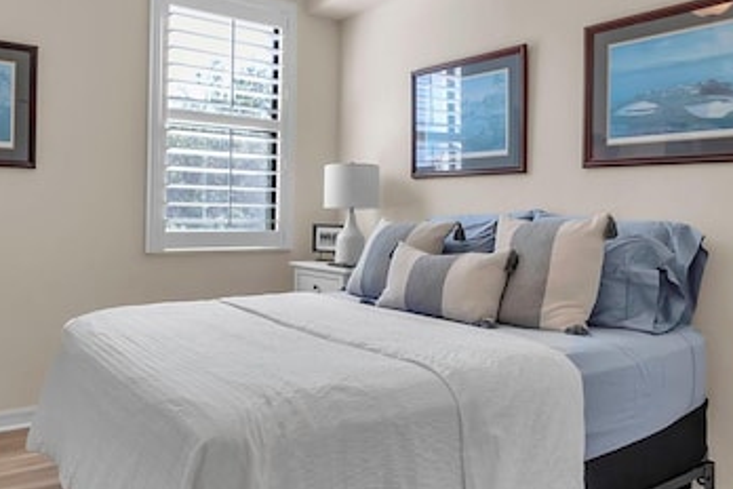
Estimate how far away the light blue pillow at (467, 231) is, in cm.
280.7
